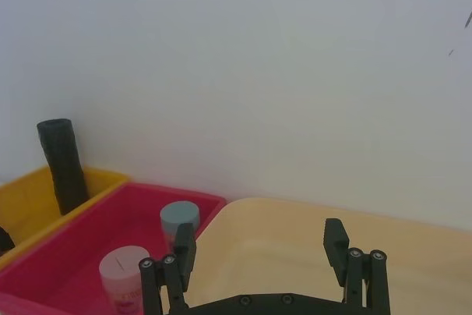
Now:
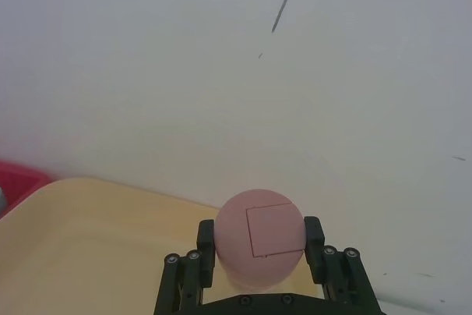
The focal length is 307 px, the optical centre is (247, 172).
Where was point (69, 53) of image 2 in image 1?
[256, 86]
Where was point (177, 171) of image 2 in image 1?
[348, 185]
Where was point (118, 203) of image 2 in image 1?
[287, 224]
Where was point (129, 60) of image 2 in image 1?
[313, 83]
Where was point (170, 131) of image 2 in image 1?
[345, 144]
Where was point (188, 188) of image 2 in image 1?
[358, 202]
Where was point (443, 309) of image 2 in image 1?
out of view
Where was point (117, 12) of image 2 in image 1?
[307, 42]
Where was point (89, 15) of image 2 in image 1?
[280, 51]
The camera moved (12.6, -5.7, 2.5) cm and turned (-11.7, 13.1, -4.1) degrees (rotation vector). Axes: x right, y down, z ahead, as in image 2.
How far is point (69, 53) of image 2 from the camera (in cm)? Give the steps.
Match in image 1: (256, 86)
Lens distortion: small
Corrected for the turn = (256, 86) rotated by (11.7, -13.1, 4.1) degrees = (192, 9)
Parallax in x = 192 - 69 = 123 px
Pixels from centre = 192 - 247 = -55 px
Depth = (focal length · move right - pixels from centre · move ahead) / parallax = (307 · 12.6 - (-55) · 2.5) / 123 = (3868.2 - (-137.5)) / 123 = 4005.7 / 123 = 32.6 cm
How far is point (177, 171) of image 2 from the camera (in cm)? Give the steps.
Match in image 1: (348, 185)
Lens distortion: small
Corrected for the turn = (348, 185) rotated by (11.7, -13.1, 4.1) degrees = (276, 127)
Parallax in x = 276 - 177 = 99 px
Pixels from centre = 276 - 247 = 29 px
Depth = (focal length · move right - pixels from centre · move ahead) / parallax = (307 · 12.6 - 29 · 2.5) / 99 = (3868.2 - 72.5) / 99 = 3795.7 / 99 = 38.3 cm
